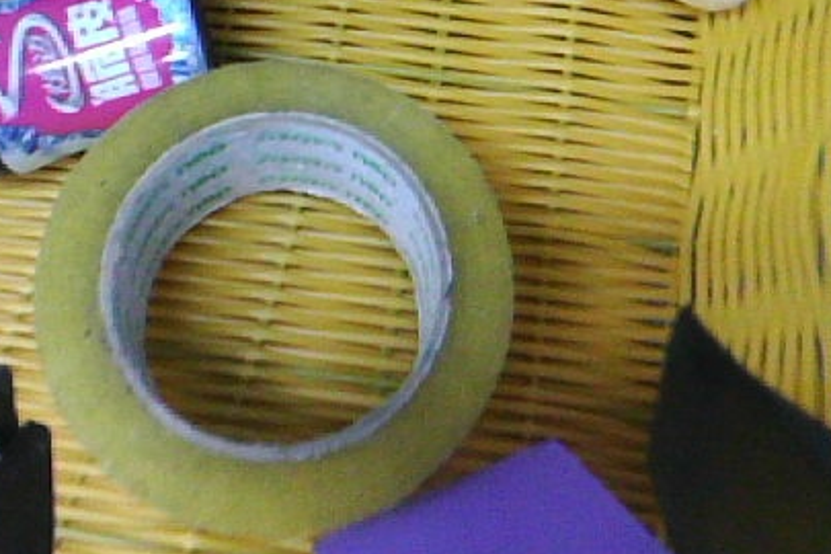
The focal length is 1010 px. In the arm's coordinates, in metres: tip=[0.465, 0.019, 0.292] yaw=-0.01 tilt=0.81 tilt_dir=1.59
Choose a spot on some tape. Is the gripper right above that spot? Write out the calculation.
Tape: at (275, 296)
Where the gripper would land: (366, 523)
Offset right in the picture ≈ -0.024 m
Offset up in the picture ≈ 0.065 m
Picture right, in the arm's axes = (cos(yaw), sin(yaw)) = (cos(-0.01), sin(-0.01)) = (1.000, -0.010)
Picture up, in the arm's axes = (-sin(yaw), cos(yaw)) = (0.010, 1.000)
Move = offset right × picture right + offset up × picture up = -0.024 × (1.000, -0.010) + 0.065 × (0.010, 1.000) = (-0.023, 0.065) m
Goal = tip + move = (0.465, 0.019) + (-0.023, 0.065) = (0.442, 0.084) m
Length of the move = √((-0.023)² + 0.065²) = 0.069 m
Lined up (within 0.02 m)? 0.069 ≥ 0.02, so no
